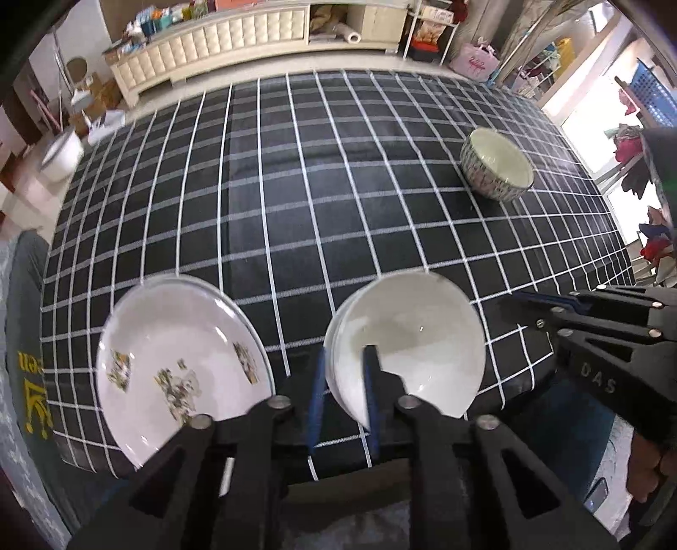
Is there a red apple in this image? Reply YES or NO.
NO
